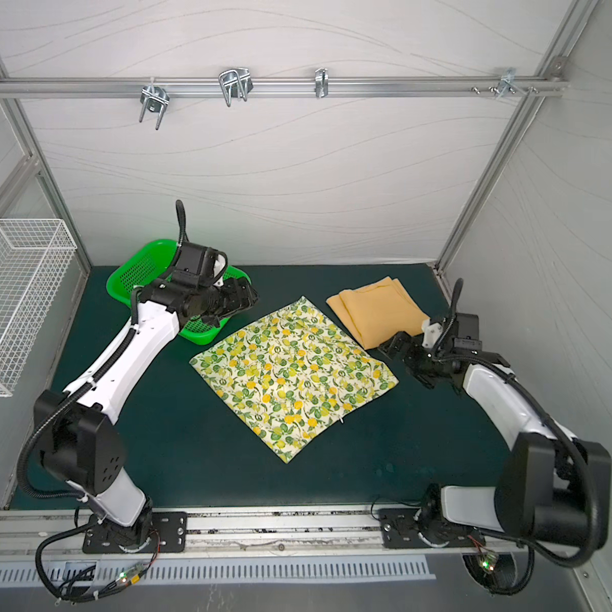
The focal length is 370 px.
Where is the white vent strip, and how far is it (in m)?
(94, 576), 0.709 m
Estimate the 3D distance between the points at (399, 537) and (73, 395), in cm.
69.1
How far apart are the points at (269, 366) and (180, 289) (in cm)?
47.9
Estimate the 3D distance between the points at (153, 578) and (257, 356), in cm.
52.6
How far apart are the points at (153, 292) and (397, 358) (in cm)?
53.6
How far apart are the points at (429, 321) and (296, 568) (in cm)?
58.5
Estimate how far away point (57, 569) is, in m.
0.716
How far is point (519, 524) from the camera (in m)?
0.445
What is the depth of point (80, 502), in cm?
50.6
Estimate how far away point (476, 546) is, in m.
0.734
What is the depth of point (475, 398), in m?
0.604
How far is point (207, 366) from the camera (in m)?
0.990
